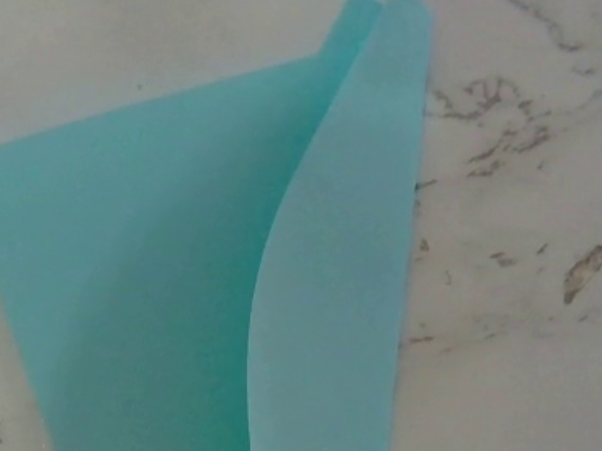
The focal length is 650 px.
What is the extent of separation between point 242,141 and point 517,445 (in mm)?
76

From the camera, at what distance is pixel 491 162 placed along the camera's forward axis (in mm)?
123

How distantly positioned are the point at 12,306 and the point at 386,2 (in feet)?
0.280

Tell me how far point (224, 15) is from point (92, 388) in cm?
6.9

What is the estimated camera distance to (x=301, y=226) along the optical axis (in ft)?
0.377

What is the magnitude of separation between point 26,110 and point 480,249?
0.276ft

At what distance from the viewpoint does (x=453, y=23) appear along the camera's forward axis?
4.84 inches

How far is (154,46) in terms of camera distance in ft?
0.371

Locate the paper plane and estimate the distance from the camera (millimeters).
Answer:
(202, 298), 111 millimeters

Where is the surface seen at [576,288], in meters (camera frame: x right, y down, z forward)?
(0.052, 0.012, 0.125)

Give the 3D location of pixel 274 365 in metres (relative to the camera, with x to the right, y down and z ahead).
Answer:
(-0.005, 0.025, 0.113)

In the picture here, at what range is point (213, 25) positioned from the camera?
11.5cm

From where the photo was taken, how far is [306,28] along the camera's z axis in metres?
0.118

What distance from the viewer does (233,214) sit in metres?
0.113

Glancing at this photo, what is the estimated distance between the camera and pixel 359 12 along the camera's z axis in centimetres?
12.0
